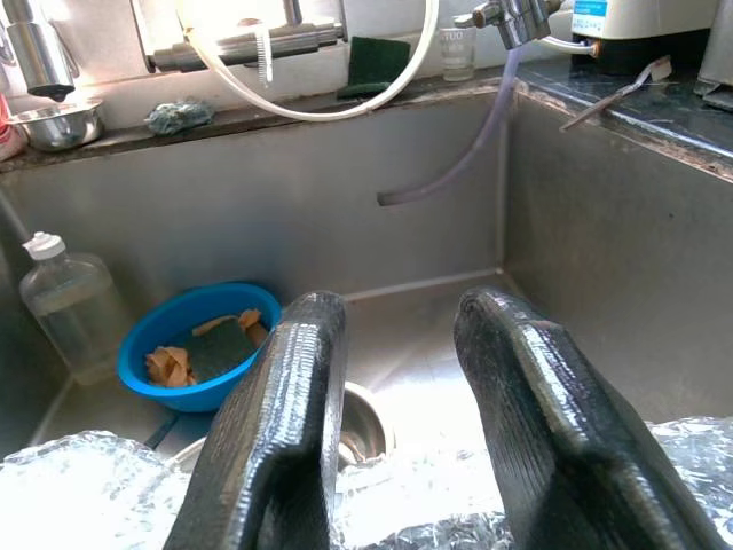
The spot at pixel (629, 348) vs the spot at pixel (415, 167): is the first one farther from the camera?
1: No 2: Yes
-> 1
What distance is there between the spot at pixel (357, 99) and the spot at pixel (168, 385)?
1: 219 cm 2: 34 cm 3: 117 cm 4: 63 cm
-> 2
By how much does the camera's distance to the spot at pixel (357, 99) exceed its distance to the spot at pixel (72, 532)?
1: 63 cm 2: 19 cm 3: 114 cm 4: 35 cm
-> 4
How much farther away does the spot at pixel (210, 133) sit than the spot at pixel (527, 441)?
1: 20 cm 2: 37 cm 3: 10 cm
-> 2
